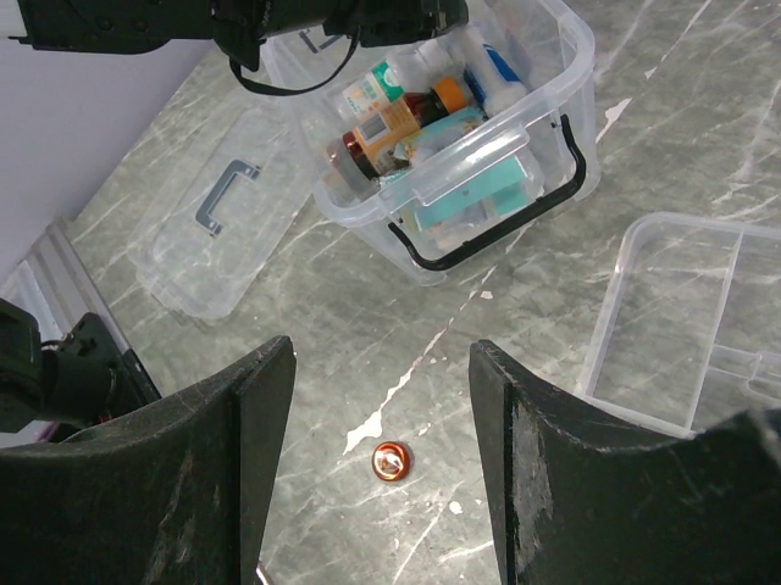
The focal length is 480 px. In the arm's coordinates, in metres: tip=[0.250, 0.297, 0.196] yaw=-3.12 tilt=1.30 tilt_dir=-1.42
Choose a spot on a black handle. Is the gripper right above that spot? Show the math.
Black handle: pixel (570, 188)
Going straight down, the gripper lands at: (520, 415)
Gap right in the image: about 0.053 m
Gap up in the image: about 0.110 m
Image right, in the arm's axes = (cos(yaw), sin(yaw)) = (cos(-3.12), sin(-3.12)) = (-1.000, -0.022)
Image up, in the arm's axes = (-sin(yaw), cos(yaw)) = (0.022, -1.000)
Move = gap right * image right + gap up * image up = 0.053 * (-1.000, -0.022) + 0.110 * (0.022, -1.000) = (-0.051, -0.111) m
New position = tip + move = (0.250, 0.297) + (-0.051, -0.111) = (0.199, 0.186) m
Length of the move = sqrt((-0.051)^2 + (-0.111)^2) = 0.122 m
Lined up (within 0.02 m)? 0.122 >= 0.02, so no
